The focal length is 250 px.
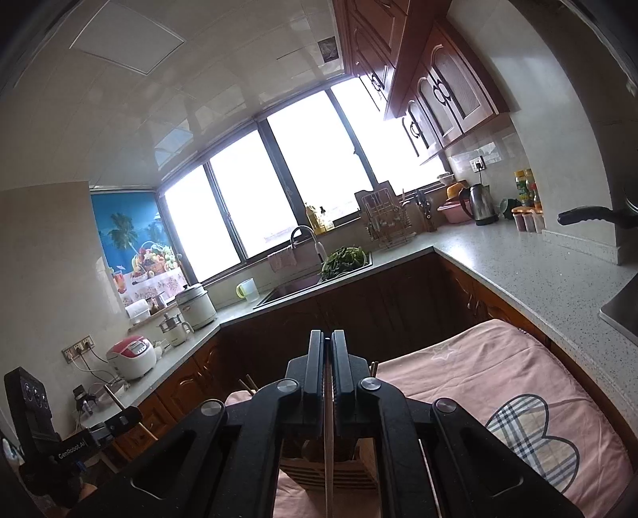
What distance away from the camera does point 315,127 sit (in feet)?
6.022

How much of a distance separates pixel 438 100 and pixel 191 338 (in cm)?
195.9

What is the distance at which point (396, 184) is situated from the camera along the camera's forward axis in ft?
6.022

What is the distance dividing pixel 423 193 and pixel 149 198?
8.305 feet

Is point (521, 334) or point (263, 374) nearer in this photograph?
point (521, 334)

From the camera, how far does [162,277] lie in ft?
6.373

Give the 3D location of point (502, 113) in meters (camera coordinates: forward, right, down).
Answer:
(0.505, 0.573, -0.515)

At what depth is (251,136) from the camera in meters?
1.923

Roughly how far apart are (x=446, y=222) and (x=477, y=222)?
403mm

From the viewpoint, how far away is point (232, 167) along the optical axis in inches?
79.86

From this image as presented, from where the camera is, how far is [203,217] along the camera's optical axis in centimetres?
217.9

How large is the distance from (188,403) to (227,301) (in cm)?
119.5

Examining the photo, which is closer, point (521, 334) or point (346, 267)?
point (521, 334)

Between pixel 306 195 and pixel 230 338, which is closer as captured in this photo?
pixel 230 338

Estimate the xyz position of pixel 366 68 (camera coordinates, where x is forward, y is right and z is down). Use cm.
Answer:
(115.4, 27.2, -132.3)

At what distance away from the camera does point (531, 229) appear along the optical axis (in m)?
0.710

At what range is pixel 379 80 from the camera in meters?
1.116
